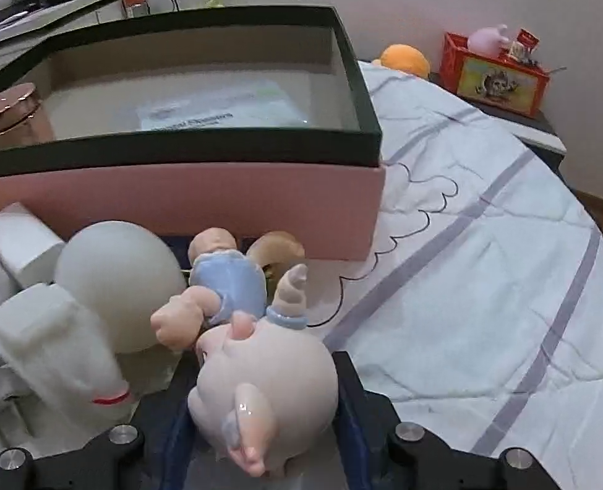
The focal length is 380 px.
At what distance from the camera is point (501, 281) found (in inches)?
6.06

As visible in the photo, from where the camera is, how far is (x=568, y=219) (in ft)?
0.617

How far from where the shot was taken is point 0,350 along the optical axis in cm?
7.6

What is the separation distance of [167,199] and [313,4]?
1.273m

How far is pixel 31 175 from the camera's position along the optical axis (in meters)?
0.128

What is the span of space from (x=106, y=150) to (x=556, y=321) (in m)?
0.198

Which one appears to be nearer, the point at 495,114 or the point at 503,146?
the point at 503,146

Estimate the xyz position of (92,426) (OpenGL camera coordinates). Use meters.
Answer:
(-0.062, -0.054, -0.093)

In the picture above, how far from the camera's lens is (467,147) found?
230 mm

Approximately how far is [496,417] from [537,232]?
0.363 ft

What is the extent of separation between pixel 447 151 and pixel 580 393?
0.160 m

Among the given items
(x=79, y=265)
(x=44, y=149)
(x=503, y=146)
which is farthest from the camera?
(x=503, y=146)

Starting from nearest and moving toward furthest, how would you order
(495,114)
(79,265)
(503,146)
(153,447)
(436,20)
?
(153,447), (79,265), (503,146), (495,114), (436,20)

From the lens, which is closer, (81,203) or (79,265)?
(79,265)

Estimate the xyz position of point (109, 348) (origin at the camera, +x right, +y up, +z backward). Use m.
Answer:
(-0.055, -0.030, -0.097)

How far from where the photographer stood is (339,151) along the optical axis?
0.127 metres

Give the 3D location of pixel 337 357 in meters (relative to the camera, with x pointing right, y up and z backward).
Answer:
(0.011, -0.034, -0.112)

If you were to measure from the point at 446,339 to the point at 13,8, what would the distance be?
1812 mm

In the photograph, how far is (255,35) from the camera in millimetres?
299

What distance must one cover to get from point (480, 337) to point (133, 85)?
31.8 centimetres

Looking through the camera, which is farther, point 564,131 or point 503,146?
point 564,131

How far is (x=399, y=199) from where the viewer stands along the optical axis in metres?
0.189

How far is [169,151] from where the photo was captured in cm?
12.7
